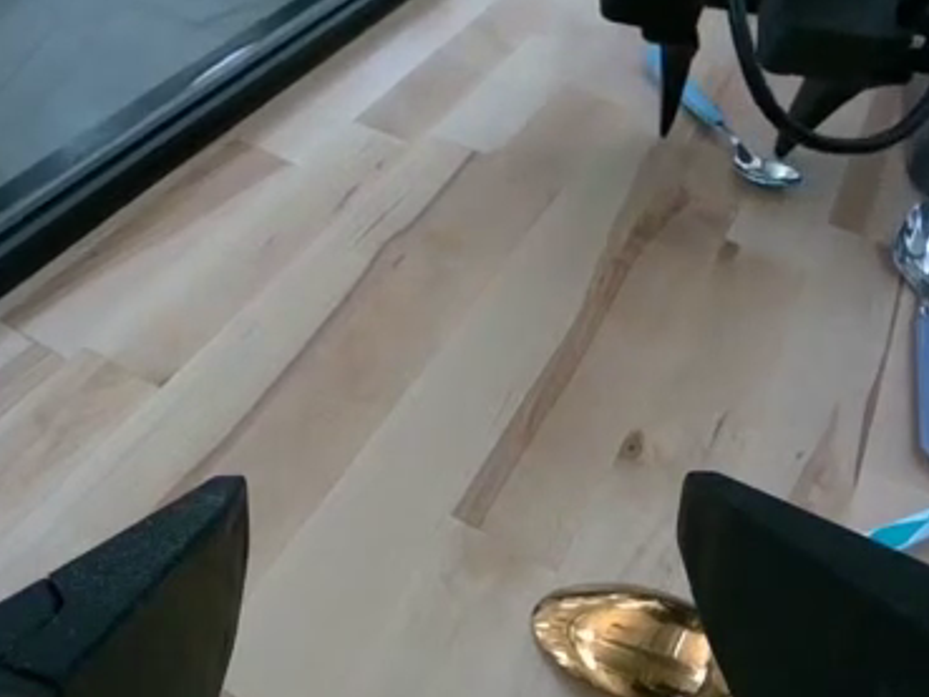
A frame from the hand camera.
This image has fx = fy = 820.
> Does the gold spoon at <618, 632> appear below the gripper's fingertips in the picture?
Yes.
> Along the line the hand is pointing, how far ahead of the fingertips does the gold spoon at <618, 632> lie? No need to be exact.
13 centimeters.
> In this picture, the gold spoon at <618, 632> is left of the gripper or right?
Right.
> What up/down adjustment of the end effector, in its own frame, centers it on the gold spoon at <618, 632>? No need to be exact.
Down by 12 centimeters.
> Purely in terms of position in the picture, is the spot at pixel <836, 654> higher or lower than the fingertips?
Lower.
